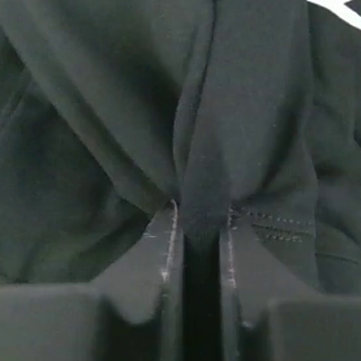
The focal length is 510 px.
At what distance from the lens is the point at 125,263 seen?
0.095 m

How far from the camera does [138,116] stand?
0.455 feet

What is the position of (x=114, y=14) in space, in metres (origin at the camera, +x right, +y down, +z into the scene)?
(-0.018, -0.045, 0.138)

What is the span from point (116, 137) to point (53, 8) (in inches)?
1.58

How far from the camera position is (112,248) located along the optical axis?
16.0 cm

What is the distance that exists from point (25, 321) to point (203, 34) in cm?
10.8

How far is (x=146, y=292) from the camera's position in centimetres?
8.0

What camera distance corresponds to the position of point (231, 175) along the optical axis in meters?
0.126

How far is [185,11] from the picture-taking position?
13.2 cm

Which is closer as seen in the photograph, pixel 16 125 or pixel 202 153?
pixel 202 153

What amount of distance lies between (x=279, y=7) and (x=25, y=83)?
0.264ft

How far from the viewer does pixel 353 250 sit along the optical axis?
0.158 m

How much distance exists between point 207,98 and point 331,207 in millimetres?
60

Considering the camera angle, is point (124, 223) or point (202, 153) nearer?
point (202, 153)

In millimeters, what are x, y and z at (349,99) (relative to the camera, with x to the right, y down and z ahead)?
(54, -26, 157)

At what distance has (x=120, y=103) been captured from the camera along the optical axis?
139 mm

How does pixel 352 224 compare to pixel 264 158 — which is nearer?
pixel 264 158

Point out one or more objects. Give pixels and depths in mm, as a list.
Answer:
- black t-shirt (59, 96): 147 mm
